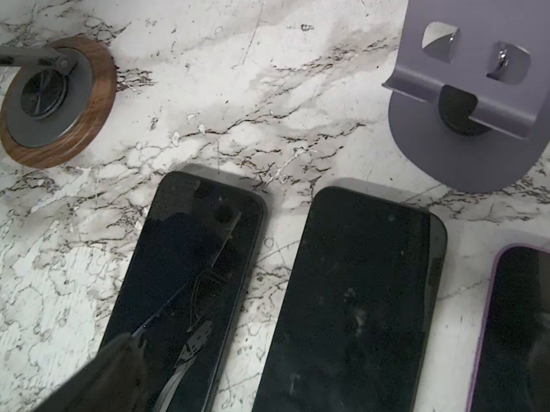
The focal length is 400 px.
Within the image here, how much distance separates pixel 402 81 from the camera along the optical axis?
159 millimetres

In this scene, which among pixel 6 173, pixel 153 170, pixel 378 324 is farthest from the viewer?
pixel 6 173

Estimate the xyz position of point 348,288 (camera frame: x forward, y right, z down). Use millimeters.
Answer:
(201, 38, 37)

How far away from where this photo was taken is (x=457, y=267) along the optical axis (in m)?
0.190

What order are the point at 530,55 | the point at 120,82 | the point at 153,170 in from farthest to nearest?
the point at 120,82, the point at 153,170, the point at 530,55

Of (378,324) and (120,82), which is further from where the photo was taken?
(120,82)

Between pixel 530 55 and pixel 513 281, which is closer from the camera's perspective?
pixel 530 55

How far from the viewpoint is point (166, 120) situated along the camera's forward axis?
27.4 centimetres

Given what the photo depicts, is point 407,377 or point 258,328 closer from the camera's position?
point 407,377

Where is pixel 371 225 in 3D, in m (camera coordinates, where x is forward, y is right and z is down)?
(0.201, 0.050, 0.008)

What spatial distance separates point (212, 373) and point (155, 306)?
4.6 cm

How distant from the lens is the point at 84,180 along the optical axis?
28.9 centimetres

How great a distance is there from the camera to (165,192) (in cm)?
25.0

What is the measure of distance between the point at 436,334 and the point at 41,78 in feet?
0.984

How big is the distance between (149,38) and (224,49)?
6.5cm

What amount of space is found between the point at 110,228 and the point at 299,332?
5.46 inches

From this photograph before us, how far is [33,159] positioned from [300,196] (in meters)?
0.192

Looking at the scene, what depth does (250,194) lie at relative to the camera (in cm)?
23.0

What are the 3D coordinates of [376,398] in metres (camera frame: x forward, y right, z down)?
(0.189, 0.048, 0.079)

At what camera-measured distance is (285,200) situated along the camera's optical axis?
0.762 feet

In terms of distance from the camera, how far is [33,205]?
30.1 centimetres

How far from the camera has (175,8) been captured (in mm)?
292
